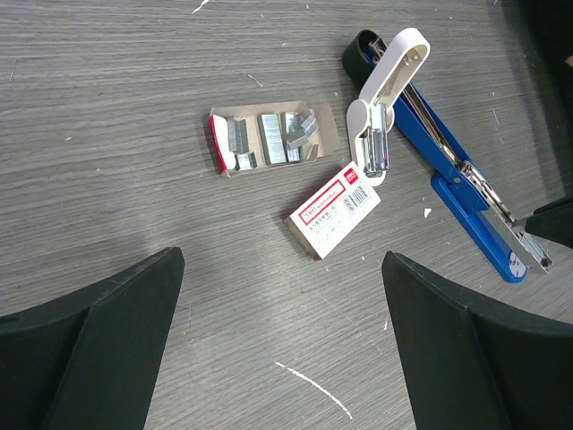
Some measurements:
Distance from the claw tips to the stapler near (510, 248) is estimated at 28.6 centimeters.
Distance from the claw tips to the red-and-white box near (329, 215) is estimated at 10.1 centimeters.
